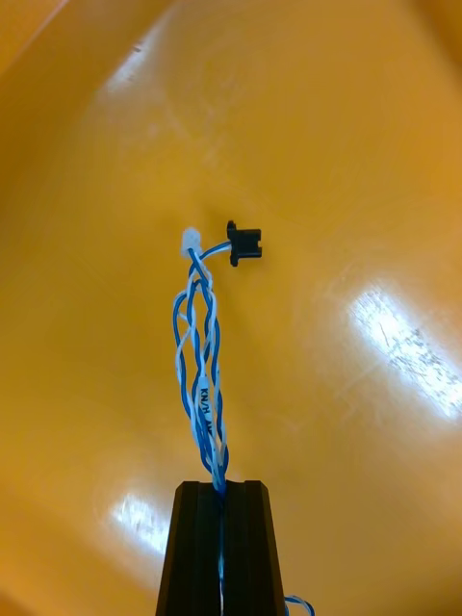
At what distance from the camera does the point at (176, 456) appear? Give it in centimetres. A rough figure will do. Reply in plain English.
Seen from the camera, the point at (176, 456) lies at a depth of 15cm.
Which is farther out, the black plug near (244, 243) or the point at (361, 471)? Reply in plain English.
Looking at the black plug near (244, 243) and the point at (361, 471), the one further back is the point at (361, 471).
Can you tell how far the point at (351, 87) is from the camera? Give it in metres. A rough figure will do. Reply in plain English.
The distance from the camera to the point at (351, 87) is 0.12m.
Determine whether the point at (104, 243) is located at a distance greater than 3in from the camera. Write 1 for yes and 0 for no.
1
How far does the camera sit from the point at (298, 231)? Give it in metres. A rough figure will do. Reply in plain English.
The estimated depth of the point at (298, 231) from the camera is 0.13m.
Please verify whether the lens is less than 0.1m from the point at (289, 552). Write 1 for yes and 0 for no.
0
